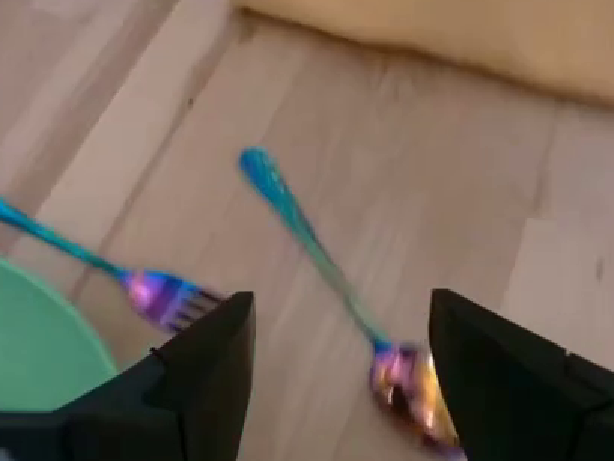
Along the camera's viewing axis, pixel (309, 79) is 10.9 in out.
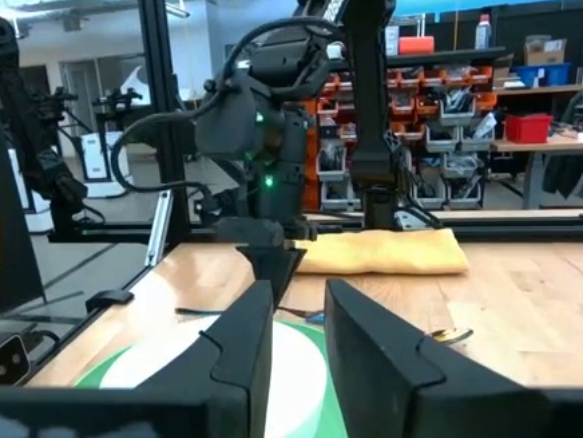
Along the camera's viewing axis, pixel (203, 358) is 2.5 in out.
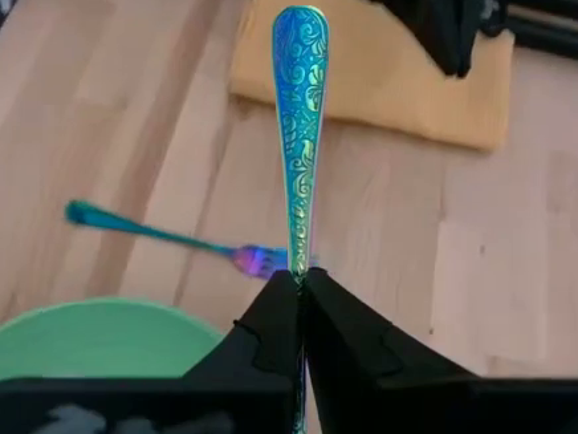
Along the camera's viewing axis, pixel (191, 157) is 13.9 in out.
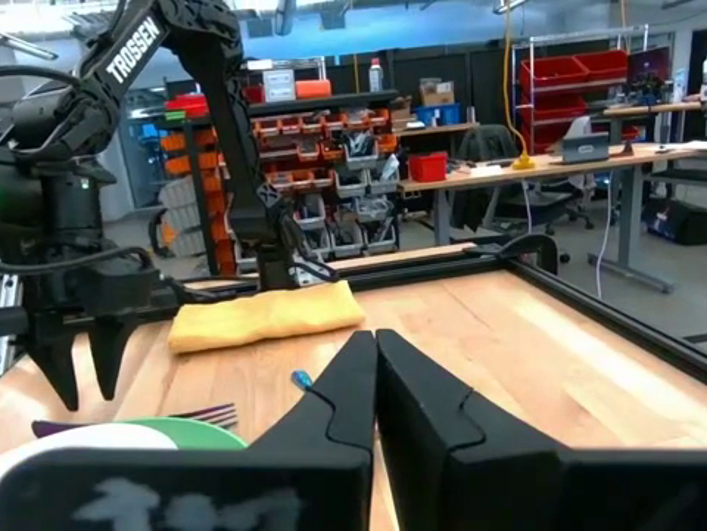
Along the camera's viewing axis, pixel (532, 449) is 2.3 in out.
